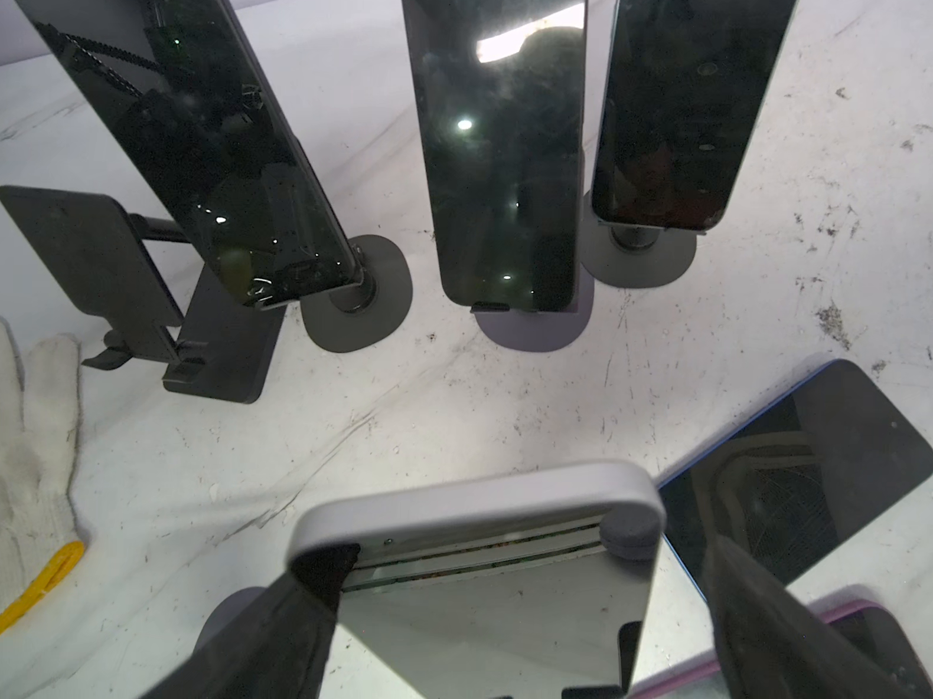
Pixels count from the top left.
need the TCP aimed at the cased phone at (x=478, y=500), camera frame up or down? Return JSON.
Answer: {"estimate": "up"}
